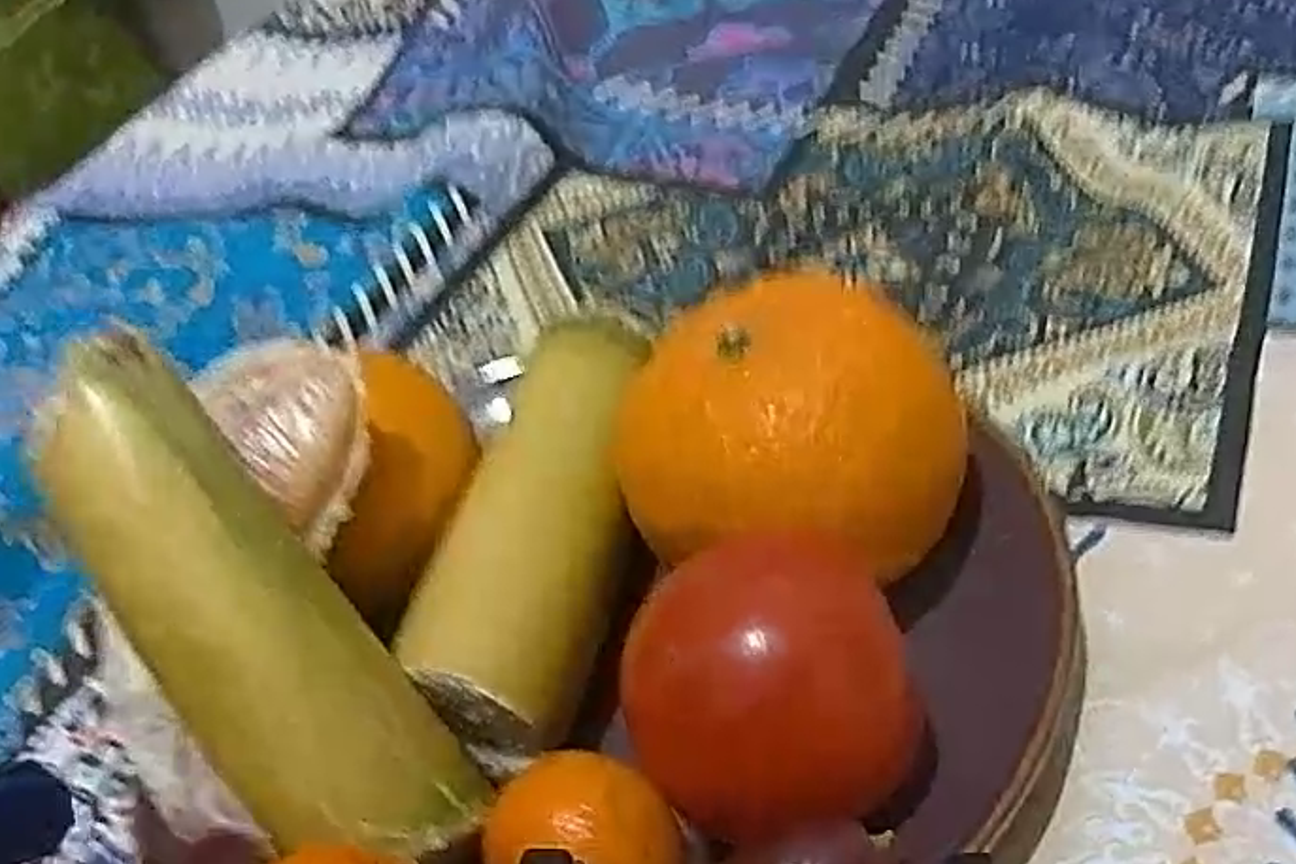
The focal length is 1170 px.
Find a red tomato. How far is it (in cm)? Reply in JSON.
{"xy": [764, 657], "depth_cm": 17.1}
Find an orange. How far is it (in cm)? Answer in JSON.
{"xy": [785, 400], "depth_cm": 20.2}
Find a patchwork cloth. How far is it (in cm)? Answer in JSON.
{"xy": [1089, 257], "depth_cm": 29.7}
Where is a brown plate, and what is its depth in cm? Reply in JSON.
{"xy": [995, 648], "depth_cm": 20.5}
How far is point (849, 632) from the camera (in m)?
0.17
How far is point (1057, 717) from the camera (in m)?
0.18
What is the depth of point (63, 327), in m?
0.36
